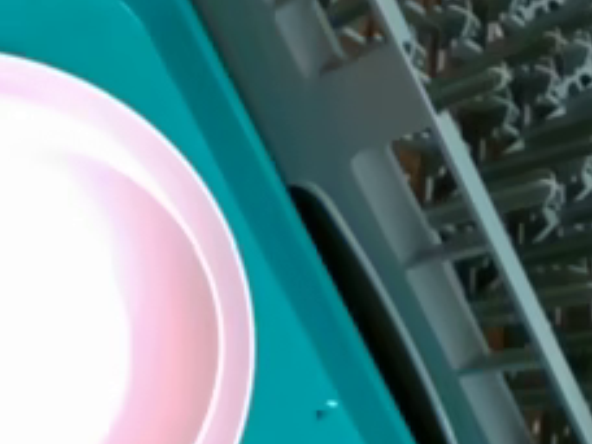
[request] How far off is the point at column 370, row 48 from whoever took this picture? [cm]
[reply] 31.3
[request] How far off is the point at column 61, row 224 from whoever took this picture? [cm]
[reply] 30.7
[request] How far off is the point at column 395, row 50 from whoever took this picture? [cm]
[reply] 30.2
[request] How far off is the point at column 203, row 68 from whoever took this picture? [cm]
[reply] 35.2
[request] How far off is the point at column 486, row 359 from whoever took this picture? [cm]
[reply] 34.5
